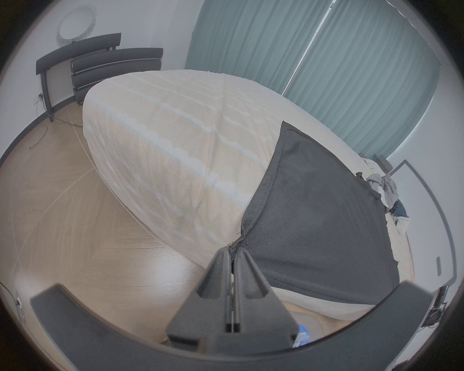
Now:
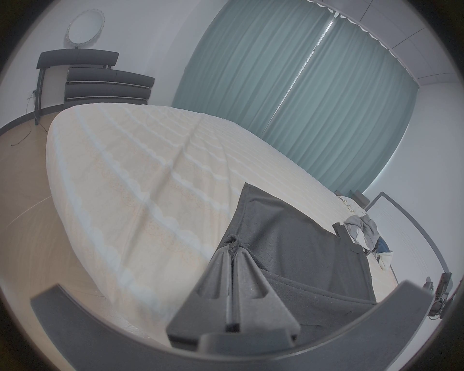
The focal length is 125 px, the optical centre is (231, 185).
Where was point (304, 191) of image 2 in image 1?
[329, 143]
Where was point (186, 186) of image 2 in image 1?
[237, 124]
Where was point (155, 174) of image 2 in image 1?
[211, 115]
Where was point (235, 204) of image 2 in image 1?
[277, 139]
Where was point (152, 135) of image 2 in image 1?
[192, 91]
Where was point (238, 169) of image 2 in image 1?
[271, 117]
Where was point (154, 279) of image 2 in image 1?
[235, 177]
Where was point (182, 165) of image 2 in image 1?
[228, 111]
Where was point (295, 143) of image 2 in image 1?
[318, 101]
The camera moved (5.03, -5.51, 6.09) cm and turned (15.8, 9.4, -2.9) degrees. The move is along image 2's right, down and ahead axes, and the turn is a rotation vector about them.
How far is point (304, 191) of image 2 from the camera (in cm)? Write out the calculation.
In image 1: (329, 143)
Lens distortion: too large to triangulate
Depth ≈ 53.3 cm
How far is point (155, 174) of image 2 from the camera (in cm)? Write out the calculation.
In image 1: (211, 115)
Lens distortion: too large to triangulate
Depth ≈ 18.2 cm
